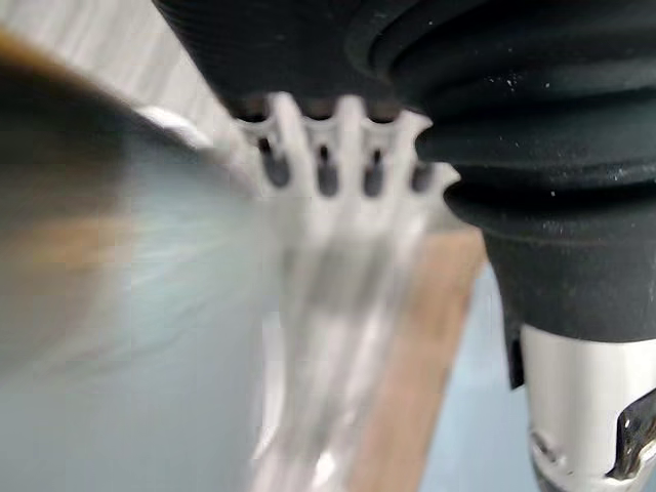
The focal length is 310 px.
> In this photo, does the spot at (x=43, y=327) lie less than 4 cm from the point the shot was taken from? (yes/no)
No.
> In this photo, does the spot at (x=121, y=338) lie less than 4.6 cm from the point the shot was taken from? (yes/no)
No.
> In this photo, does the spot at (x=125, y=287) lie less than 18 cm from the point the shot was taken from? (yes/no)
Yes.
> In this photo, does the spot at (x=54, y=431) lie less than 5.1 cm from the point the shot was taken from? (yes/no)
No.
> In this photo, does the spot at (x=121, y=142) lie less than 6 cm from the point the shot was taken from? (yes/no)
No.
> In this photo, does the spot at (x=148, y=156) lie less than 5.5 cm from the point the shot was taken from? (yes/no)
No.
